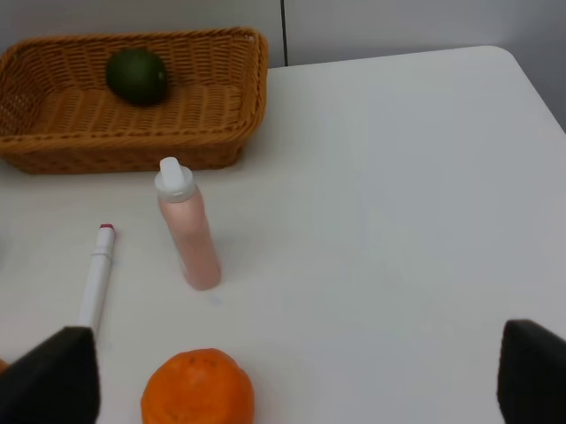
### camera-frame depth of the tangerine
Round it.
34 centimetres.

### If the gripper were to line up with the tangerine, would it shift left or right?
Left.

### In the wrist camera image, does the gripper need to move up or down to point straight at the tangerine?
Down.

